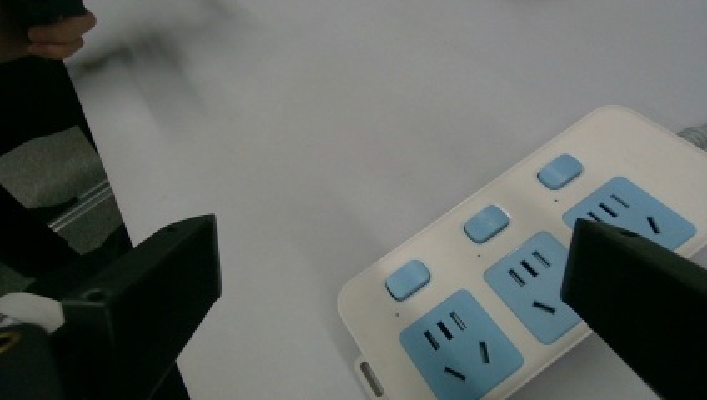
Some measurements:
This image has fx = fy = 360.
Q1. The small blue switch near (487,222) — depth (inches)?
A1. 6.1

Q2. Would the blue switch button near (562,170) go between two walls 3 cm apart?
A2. Yes.

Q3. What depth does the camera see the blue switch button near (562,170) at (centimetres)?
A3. 15.9

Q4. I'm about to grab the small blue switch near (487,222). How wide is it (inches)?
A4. 0.5

